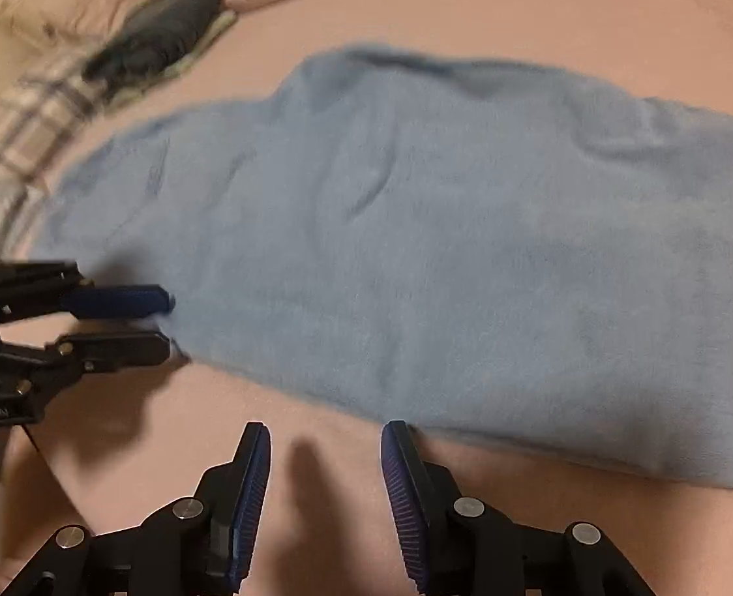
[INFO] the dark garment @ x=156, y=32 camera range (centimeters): 40
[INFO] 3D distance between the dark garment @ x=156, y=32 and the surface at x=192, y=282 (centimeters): 45
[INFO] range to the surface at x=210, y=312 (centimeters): 19
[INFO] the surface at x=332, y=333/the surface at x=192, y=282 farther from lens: surface at x=192, y=282
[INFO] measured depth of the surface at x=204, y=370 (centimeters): 18
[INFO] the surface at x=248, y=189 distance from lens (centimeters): 22
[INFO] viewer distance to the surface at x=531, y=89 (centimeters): 18
